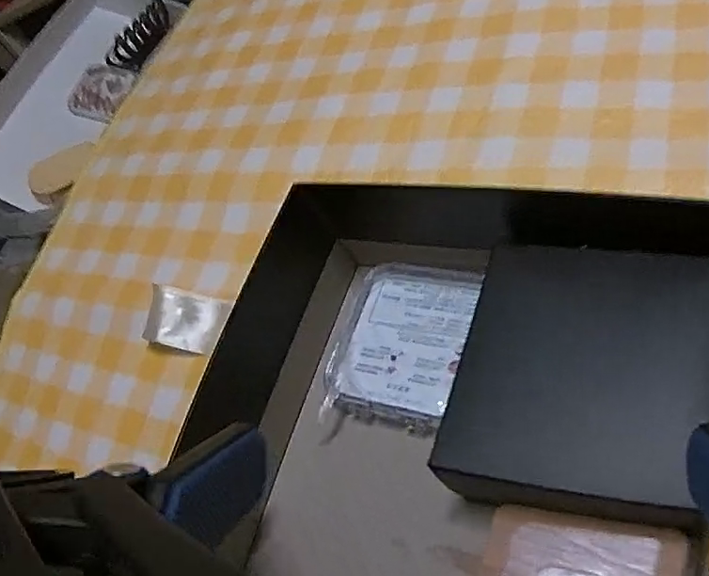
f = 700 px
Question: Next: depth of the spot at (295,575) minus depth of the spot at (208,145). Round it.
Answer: Approximately -17 cm.

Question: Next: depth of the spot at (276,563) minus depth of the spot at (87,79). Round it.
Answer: Approximately -49 cm.

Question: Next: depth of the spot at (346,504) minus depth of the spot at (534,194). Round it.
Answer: Approximately 4 cm.

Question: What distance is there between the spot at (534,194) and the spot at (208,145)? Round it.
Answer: ~27 cm

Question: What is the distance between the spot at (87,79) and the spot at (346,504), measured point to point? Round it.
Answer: 68 cm

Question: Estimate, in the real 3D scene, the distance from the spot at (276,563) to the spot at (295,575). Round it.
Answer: That's roughly 1 cm.

